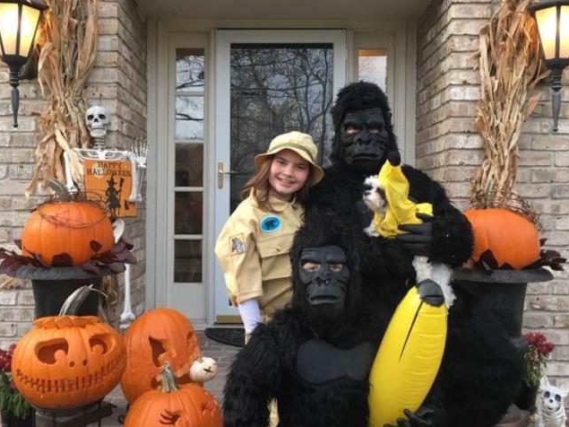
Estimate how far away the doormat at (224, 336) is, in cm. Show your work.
Opposite edges: (204, 333), (244, 337)
Physical size ≈ 31.5 cm
Size in the image = √((244 − 204)² + (337 − 333)²) = 40 px
Focal length ≈ 550 px
Distance = focal length × physical size / size in the image = 550 × 31.5 / 40 = 433.1 cm
